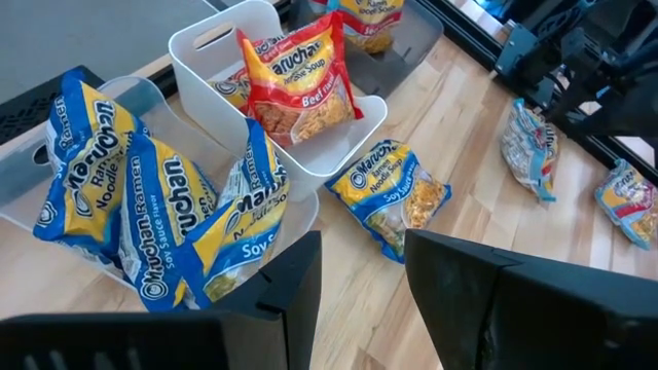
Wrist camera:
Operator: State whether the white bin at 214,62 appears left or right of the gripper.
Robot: Left
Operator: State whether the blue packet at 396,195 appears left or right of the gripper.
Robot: Right
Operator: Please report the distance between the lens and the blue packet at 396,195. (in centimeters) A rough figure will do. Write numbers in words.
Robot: Thirty-eight centimetres
